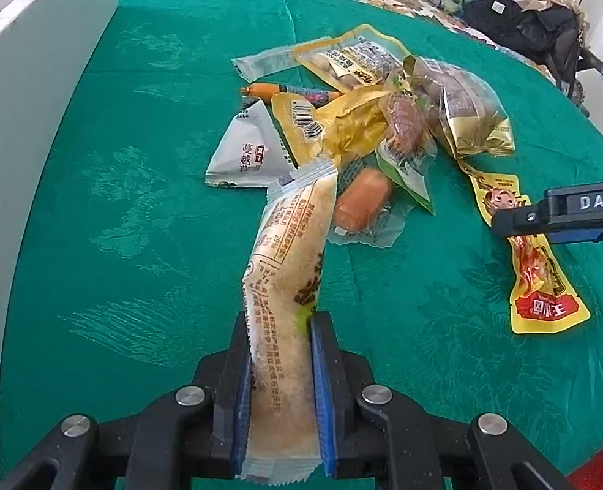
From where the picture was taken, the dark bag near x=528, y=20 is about 108.4 centimetres away.
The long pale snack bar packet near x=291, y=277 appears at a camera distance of 10.8 centimetres.
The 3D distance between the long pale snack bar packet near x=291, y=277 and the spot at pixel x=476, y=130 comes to 25.4 centimetres.
